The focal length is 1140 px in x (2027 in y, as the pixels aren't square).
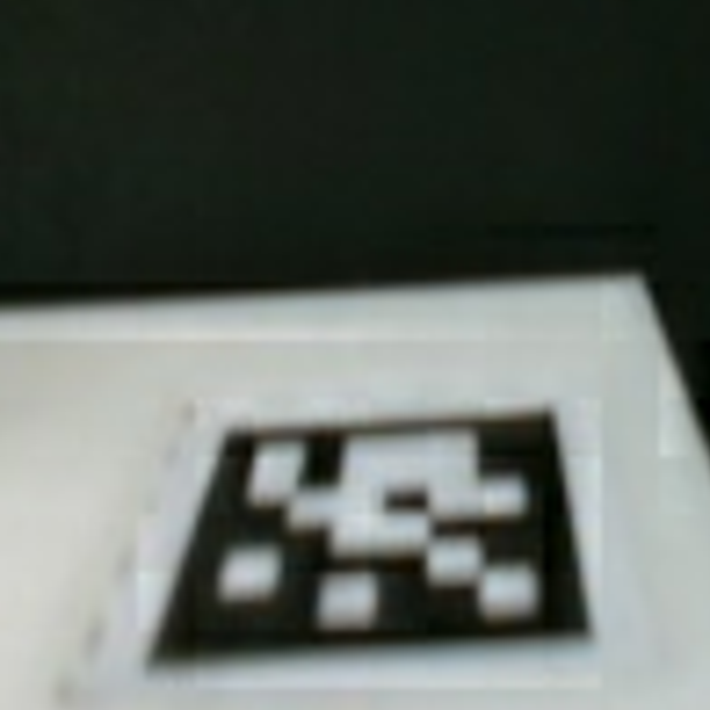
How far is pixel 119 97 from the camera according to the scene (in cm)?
9.5

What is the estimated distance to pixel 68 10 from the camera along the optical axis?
0.308 feet

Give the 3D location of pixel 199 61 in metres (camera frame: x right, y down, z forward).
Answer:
(-0.012, -0.013, 0.094)

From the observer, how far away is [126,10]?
9.3cm

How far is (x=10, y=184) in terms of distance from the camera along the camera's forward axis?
97 millimetres

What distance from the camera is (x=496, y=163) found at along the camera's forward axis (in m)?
0.09

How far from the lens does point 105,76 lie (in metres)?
0.10

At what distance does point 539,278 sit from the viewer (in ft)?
0.31

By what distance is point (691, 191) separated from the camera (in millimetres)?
93

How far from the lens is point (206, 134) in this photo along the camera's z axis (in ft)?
0.31

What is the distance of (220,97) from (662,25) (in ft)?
0.12

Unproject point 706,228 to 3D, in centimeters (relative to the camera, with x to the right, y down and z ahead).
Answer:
(2.9, -0.6, 9.3)

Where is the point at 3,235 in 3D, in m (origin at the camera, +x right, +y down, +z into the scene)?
(-0.028, -0.006, 0.098)
